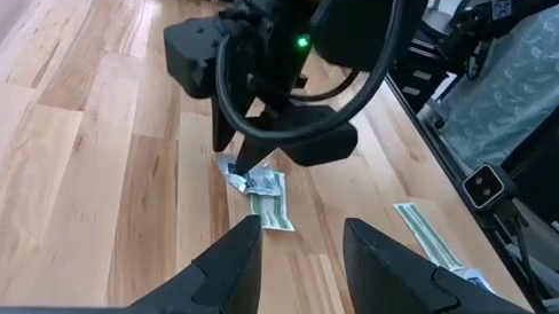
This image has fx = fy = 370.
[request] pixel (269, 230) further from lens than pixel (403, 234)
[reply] no
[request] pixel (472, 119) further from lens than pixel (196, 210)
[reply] yes
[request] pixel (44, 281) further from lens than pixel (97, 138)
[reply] no
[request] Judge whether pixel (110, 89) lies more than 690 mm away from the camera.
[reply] no
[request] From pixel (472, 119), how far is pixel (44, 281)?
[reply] The actual distance between pixel (472, 119) and pixel (44, 281) is close to 2625 mm.
